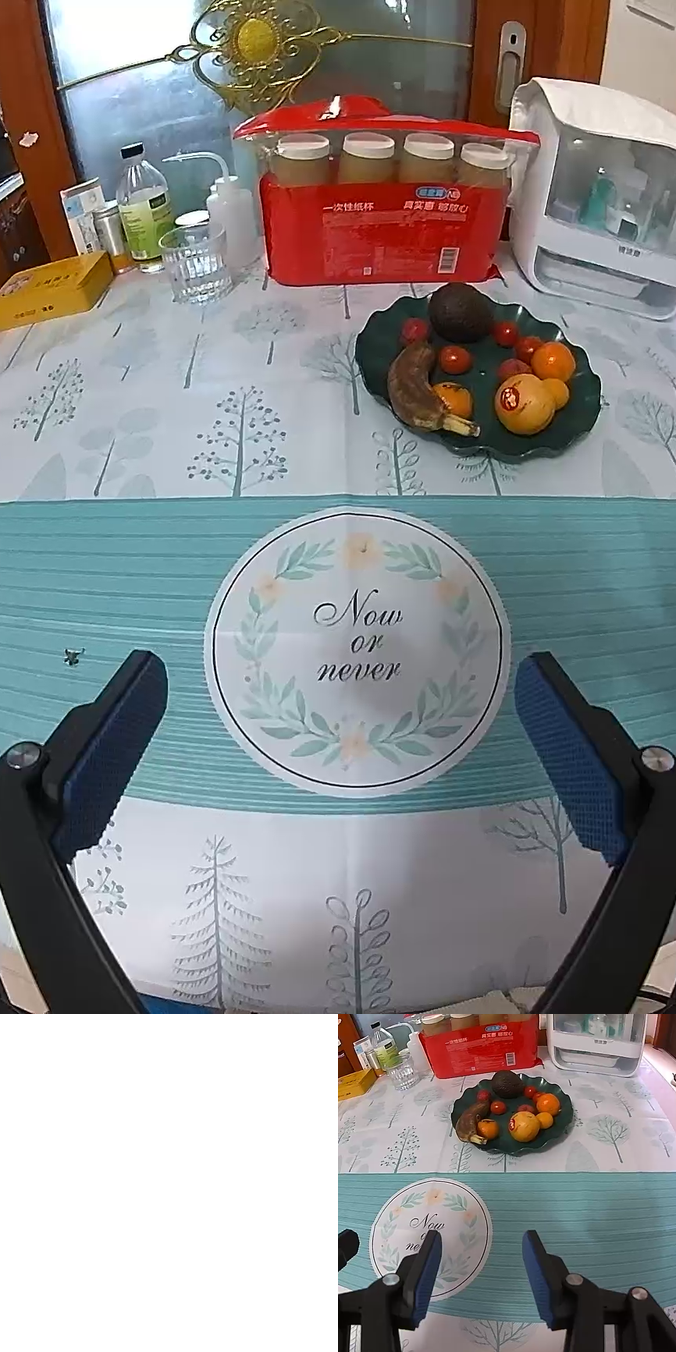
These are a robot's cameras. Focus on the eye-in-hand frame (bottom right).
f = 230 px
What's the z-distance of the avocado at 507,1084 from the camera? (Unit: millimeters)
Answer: That's 446 millimeters.
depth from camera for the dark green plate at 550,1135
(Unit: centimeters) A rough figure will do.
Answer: Approximately 38 centimeters.
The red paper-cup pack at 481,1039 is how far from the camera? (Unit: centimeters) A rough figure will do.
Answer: Approximately 48 centimeters.
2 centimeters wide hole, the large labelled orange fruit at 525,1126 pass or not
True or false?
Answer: False.
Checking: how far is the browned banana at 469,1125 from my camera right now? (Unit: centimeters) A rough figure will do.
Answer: Somewhere near 38 centimeters.
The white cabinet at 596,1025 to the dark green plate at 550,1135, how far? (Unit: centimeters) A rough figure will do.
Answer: About 33 centimeters, straight-line.
